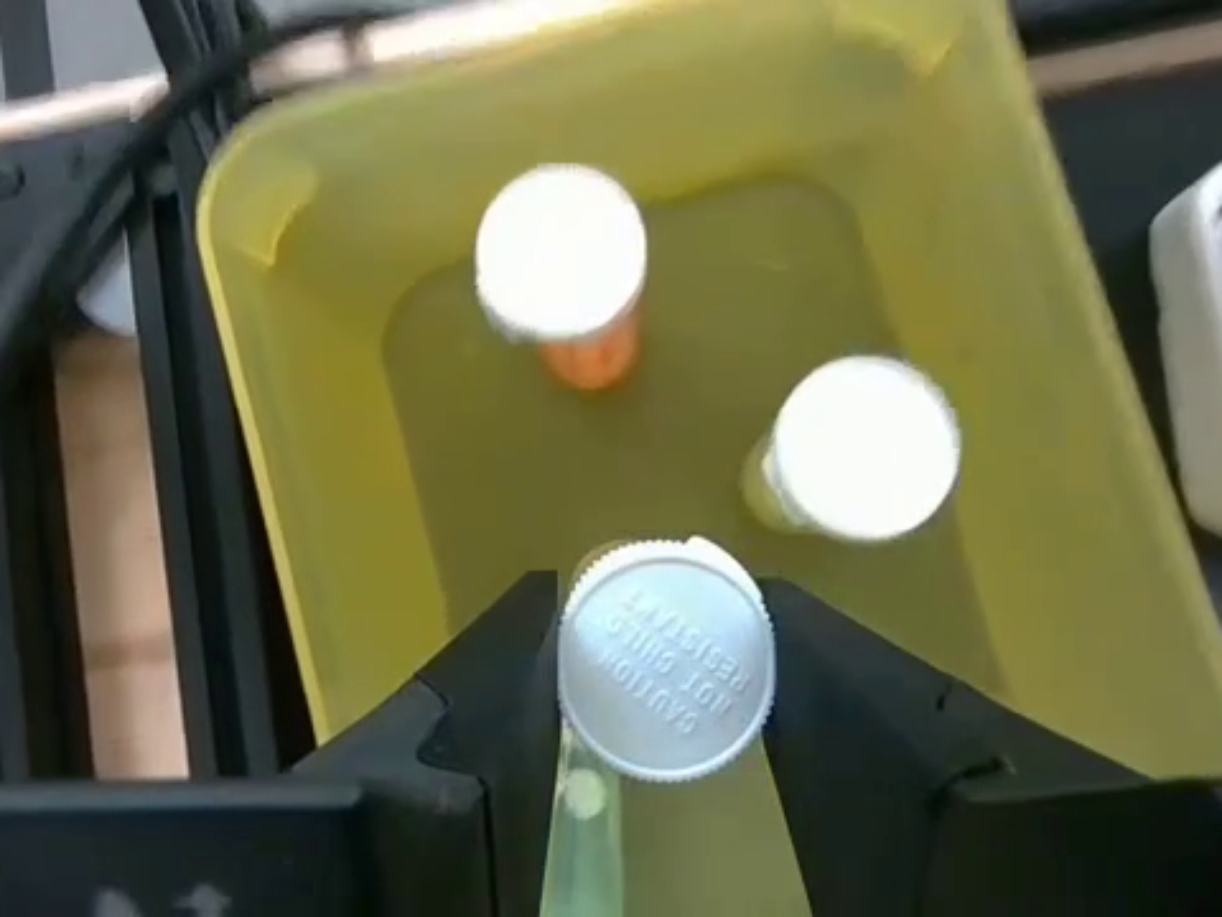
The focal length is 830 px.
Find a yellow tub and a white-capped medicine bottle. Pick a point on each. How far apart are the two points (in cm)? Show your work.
Yellow tub: pixel (1075, 459), depth ≈ 13.8 cm
White-capped medicine bottle: pixel (665, 668), depth ≈ 9.2 cm
Difference across the image ≈ 7.7 cm
Depth difference = 13.8 - 9.2 = 4.6 cm
Total distance = √(difference across the image² + depth difference²) = √(7.7² + 4.6²) = 9.0 cm
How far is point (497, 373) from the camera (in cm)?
20.3
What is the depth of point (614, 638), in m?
0.093
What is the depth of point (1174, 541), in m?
0.119
